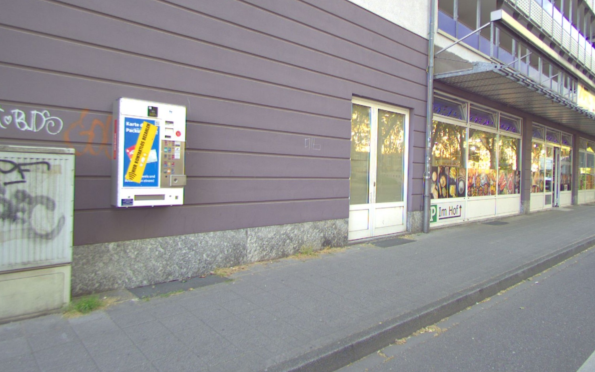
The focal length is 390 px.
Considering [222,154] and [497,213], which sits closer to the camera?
[222,154]

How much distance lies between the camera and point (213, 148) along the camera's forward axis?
482cm

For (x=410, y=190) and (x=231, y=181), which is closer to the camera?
(x=231, y=181)

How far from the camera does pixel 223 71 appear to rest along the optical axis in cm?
484

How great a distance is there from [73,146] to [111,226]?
910 mm

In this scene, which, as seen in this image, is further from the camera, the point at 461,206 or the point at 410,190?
the point at 461,206

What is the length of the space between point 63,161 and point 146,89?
3.83 feet

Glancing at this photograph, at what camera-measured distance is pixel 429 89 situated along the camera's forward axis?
316 inches

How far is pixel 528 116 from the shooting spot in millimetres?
12287

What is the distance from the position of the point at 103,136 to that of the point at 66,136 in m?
0.33

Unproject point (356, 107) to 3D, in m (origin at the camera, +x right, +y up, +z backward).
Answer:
(1.04, 1.31, -6.80)

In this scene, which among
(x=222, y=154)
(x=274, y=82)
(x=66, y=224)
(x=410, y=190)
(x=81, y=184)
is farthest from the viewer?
(x=410, y=190)

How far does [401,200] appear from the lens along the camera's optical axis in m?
7.79

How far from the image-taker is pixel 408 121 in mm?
7843

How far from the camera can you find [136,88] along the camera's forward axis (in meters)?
4.11

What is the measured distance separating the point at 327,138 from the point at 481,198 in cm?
620

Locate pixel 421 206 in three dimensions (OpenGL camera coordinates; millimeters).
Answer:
(2558, -404, -8078)

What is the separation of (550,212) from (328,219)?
10023 millimetres

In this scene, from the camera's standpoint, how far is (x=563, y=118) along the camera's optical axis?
14061 mm

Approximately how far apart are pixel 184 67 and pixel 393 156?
4.52 m

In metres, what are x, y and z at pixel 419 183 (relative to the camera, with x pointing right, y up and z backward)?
(2.50, 0.06, -8.00)

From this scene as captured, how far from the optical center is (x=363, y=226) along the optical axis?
7029mm

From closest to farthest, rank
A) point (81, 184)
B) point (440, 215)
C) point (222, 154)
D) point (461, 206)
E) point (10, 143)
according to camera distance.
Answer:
point (10, 143) → point (81, 184) → point (222, 154) → point (440, 215) → point (461, 206)
